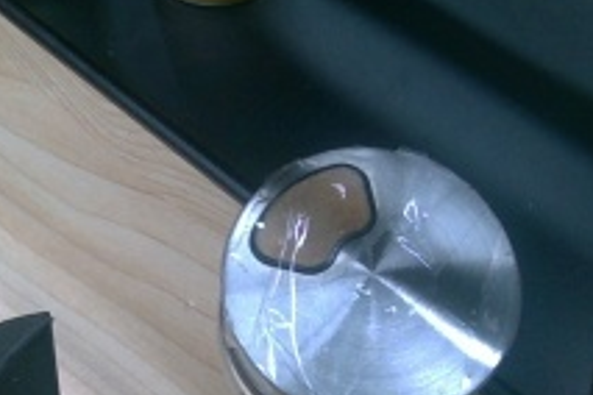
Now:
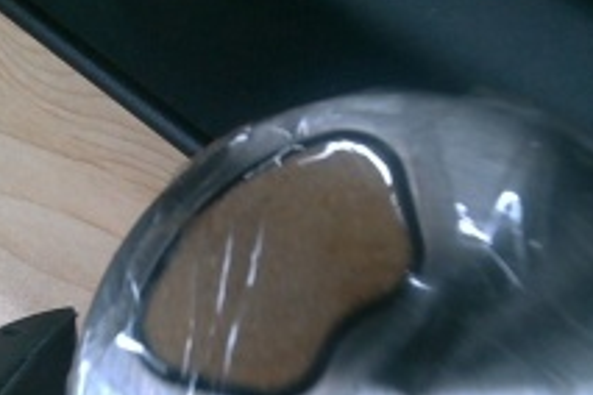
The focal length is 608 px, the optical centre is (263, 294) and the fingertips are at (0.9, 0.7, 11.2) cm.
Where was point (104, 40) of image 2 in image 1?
[168, 105]
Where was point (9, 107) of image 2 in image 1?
[93, 153]
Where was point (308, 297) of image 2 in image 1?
[326, 231]
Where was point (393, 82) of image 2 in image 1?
[368, 141]
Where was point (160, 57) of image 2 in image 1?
[210, 116]
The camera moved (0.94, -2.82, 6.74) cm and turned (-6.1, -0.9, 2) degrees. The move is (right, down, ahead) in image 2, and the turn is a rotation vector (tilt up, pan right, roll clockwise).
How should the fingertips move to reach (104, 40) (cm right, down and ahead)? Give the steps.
In image 1: (168, 105)
Lens distortion: small
With the camera's turn undone = (168, 105) rotated by (6.1, 0.9, -2) degrees = (166, 35)
Disparity in x = 166 - 104 = 62 px
Pixels from centre = 166 - 263 = -97 px
Depth = (focal length * move right - pixels from centre * move ahead) / disparity = (608 * 0.94 - (-97) * 6.74) / 62 = (571.52 - (-653.78)) / 62 = 1225.3 / 62 = 19.8 cm
Right of the camera = (x - centre x) * depth / focal length = (104 - 263) * 19.8 / 608 = -5.2 cm
Down from the camera = (y - centre y) * depth / focal length = (40 - 294) * 19.8 / 608 = -8.3 cm
Offset = (right, down, depth) - fingertips = (-5.2, -8.3, 19.8) - (0.9, 0.7, 11.2) = (-6.1, -9.0, 8.6) cm
Between the fingers? no
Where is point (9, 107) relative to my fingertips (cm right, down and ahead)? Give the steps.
In image 1: (93, 153)
Lens distortion: small
With the camera's turn undone = (93, 153) rotated by (6.1, 0.9, -2) degrees = (92, 90)
Disparity in x = 92 - 9 = 83 px
Pixels from centre = 92 - 263 = -171 px
Depth = (focal length * move right - pixels from centre * move ahead) / disparity = (608 * 0.94 - (-171) * 6.74) / 83 = (571.52 - (-1152.54)) / 83 = 1724.06 / 83 = 20.8 cm
Right of the camera = (x - centre x) * depth / focal length = (9 - 263) * 20.8 / 608 = -8.7 cm
Down from the camera = (y - centre y) * depth / focal length = (107 - 294) * 20.8 / 608 = -6.4 cm
Offset = (right, down, depth) - fingertips = (-8.7, -6.4, 20.8) - (0.9, 0.7, 11.2) = (-9.6, -7.1, 9.6) cm
Between the fingers? no
